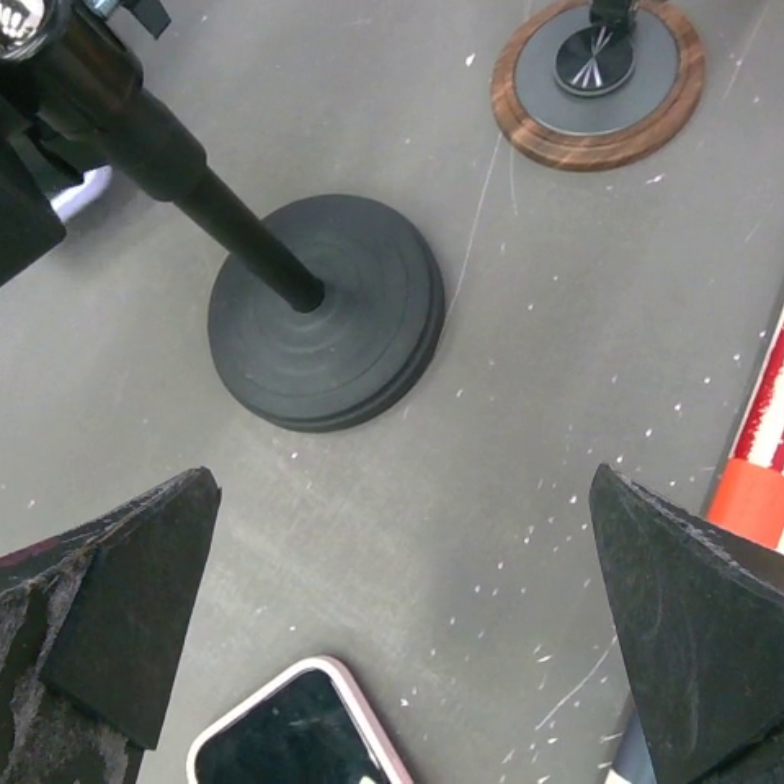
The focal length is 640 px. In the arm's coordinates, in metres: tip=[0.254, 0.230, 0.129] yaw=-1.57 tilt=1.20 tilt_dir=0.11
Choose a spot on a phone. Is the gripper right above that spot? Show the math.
Phone: at (309, 727)
Where the gripper would land: (482, 535)
Gap right in the picture ≈ -0.066 m
Gap up in the picture ≈ -0.072 m
Picture right, in the arm's axes = (cos(yaw), sin(yaw)) = (cos(-1.57), sin(-1.57)) = (0.001, -1.000)
Picture up, in the arm's axes = (-sin(yaw), cos(yaw)) = (1.000, 0.001)
Move = gap right * picture right + gap up * picture up = -0.066 * (0.001, -1.000) + (-0.072) * (1.000, 0.001) = (-0.072, 0.066) m
Goal = tip + move = (0.254, 0.230) + (-0.072, 0.066) = (0.182, 0.296) m
Distance to move = sqrt((-0.072)^2 + 0.066^2) = 0.098 m
Lined up (within 0.02 m)? 0.098 >= 0.02, so no
